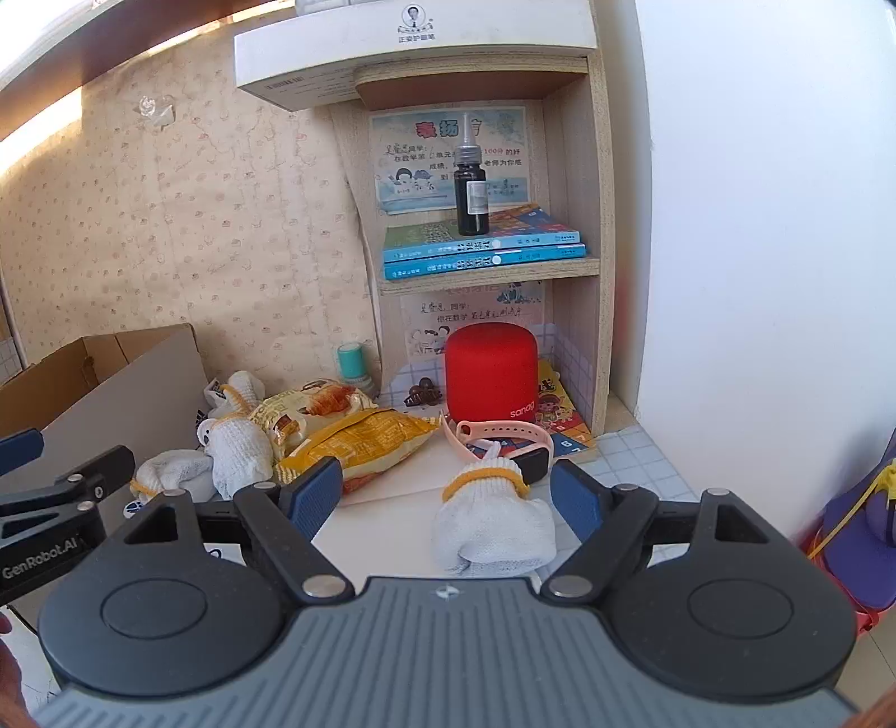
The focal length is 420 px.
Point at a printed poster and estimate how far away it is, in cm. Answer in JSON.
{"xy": [412, 145], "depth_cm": 33.5}
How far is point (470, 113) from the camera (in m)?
0.33
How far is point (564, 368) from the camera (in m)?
0.39
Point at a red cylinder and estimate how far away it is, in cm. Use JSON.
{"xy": [490, 360], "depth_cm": 30.7}
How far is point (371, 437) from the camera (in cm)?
31.0
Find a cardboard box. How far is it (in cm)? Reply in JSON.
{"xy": [129, 387], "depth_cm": 28.2}
